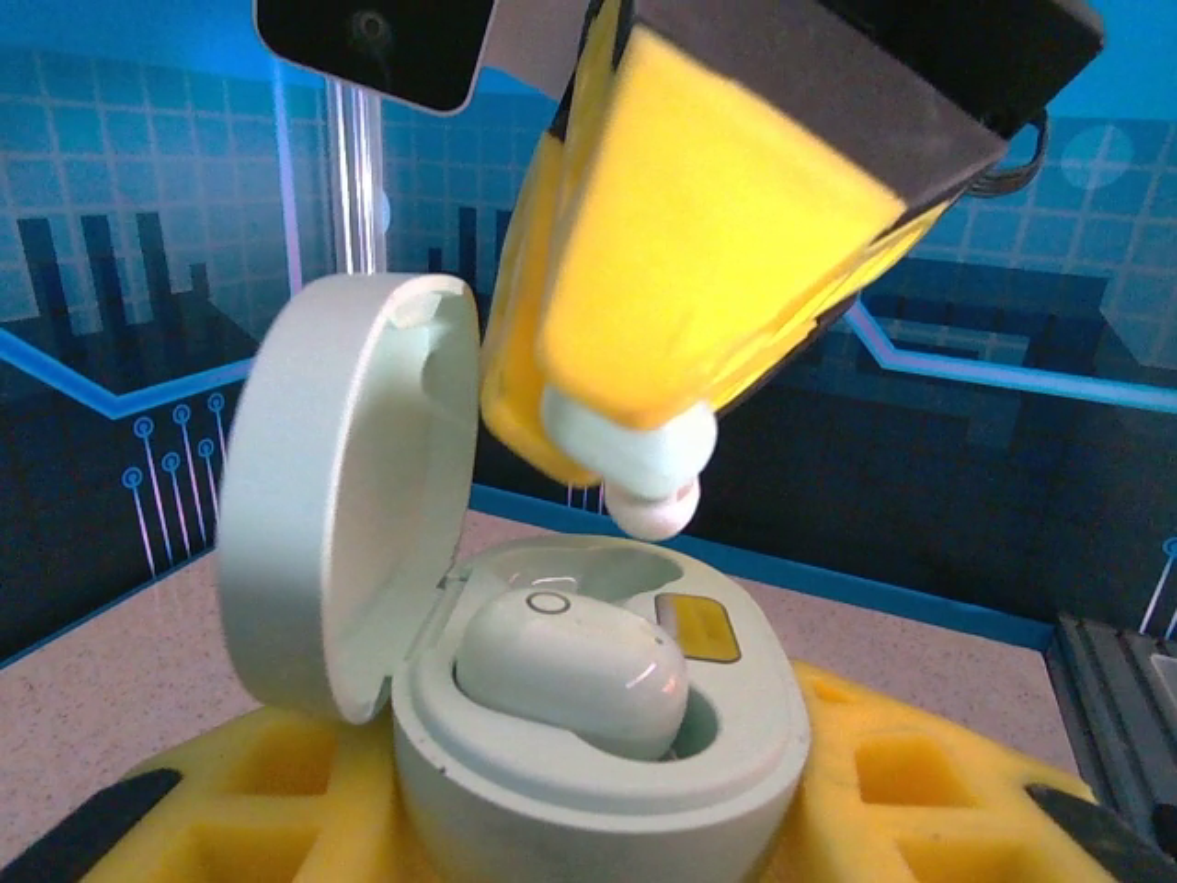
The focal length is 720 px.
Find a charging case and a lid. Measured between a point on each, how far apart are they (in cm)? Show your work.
Charging case: at (350, 602), depth ~ 7.3 cm
Lid: at (370, 332), depth ~ 6.5 cm
Offset in the image plane ~ 2.7 cm
Depth offset = 7.3 - 6.5 = 0.8 cm
Total distance = sqrt(offset in the image plane**2 + depth offset**2) = sqrt(2.7**2 + 0.8**2) = 2.8 cm
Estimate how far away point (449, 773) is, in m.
0.062
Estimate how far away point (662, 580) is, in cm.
9.4
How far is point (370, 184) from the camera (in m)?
0.736
